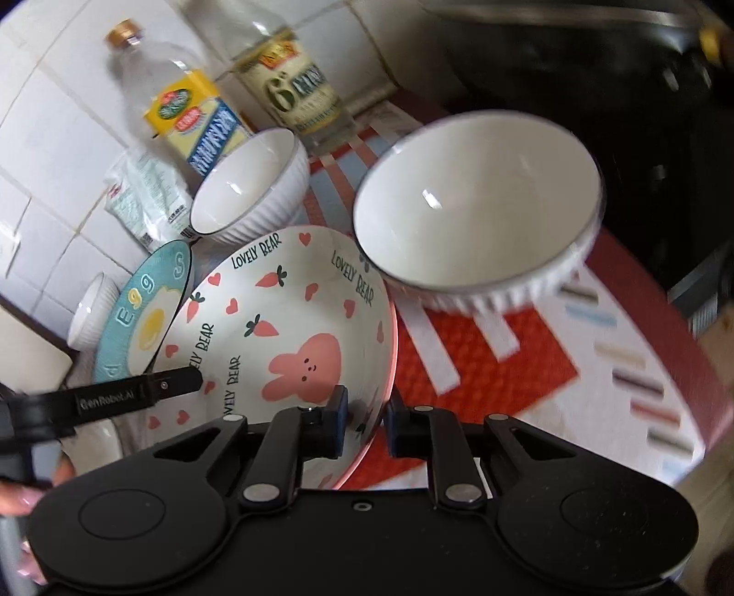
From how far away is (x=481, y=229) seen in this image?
169 millimetres

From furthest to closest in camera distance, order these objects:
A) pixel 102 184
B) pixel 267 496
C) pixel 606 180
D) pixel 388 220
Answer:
pixel 102 184, pixel 606 180, pixel 388 220, pixel 267 496

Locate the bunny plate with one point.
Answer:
[293,315]

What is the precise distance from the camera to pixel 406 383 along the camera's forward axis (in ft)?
0.57

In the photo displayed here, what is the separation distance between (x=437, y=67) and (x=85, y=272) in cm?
57.3

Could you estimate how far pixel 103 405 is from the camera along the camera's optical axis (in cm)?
13.6

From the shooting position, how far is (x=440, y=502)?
0.181ft

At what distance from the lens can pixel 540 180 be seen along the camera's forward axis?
5.49 inches

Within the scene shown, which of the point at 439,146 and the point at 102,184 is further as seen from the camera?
the point at 102,184

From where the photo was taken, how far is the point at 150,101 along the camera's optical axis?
269 millimetres

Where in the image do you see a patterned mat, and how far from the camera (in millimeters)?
(527, 367), 148 millimeters

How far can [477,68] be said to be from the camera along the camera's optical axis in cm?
19.7

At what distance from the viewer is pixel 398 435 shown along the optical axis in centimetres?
9.6

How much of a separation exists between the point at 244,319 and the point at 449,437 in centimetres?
17.8

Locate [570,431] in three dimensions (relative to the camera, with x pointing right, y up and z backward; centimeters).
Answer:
(9.2, -5.0, -12.4)

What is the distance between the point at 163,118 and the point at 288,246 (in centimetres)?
20.2

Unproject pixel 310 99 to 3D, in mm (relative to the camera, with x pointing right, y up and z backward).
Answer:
(-49, 209, -277)

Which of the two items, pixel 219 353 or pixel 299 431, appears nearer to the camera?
pixel 299 431

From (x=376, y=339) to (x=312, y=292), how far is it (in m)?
0.06
